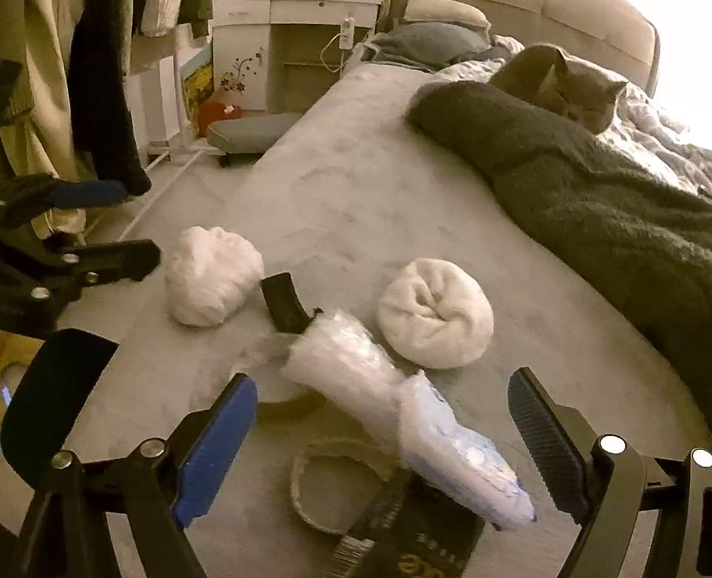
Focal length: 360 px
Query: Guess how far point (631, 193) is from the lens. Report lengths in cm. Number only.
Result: 30
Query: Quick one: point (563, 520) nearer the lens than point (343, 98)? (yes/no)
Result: Yes.
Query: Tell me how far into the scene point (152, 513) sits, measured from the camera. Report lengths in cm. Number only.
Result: 5
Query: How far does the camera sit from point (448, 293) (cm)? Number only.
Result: 20
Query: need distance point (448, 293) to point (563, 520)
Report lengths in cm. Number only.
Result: 15
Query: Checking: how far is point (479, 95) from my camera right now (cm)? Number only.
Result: 36
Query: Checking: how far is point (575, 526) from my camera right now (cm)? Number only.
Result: 13
